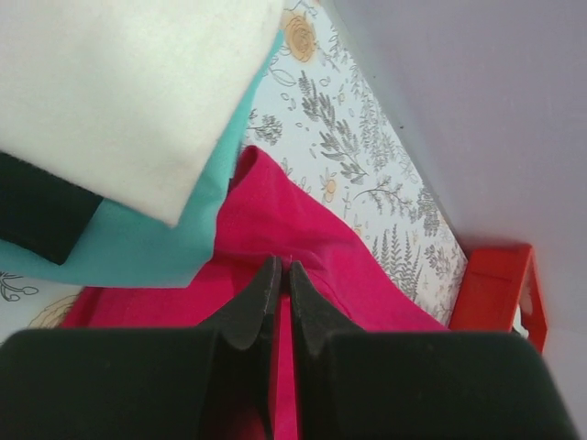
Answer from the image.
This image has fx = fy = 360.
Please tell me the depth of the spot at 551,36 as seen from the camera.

The depth is 9.4 in.

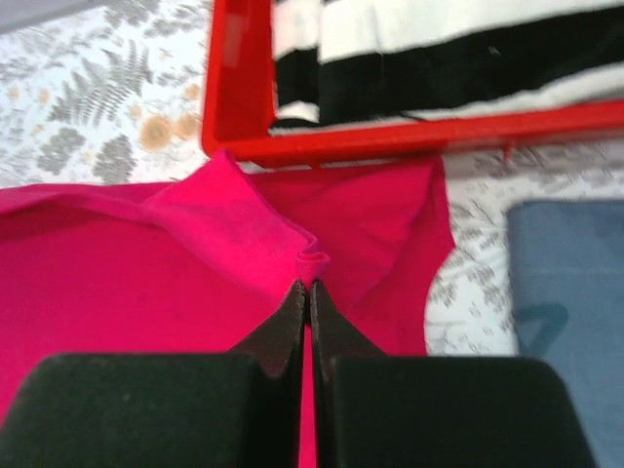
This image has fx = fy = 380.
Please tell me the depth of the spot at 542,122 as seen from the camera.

The depth is 8.5 in.

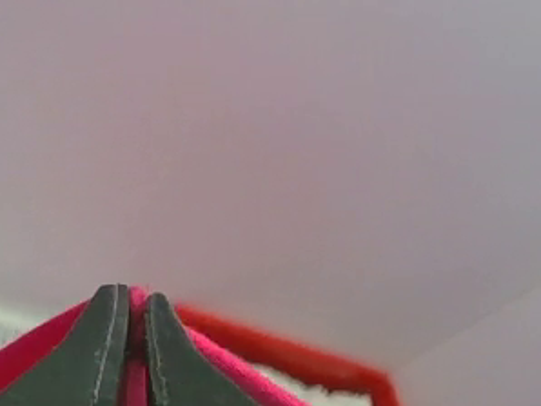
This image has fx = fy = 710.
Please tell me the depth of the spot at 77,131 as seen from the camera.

The depth is 26.2 in.

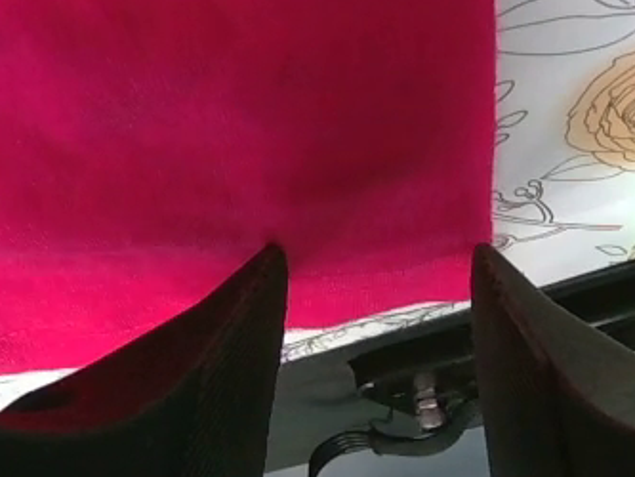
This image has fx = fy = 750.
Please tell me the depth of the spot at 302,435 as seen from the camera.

The depth is 11.5 in.

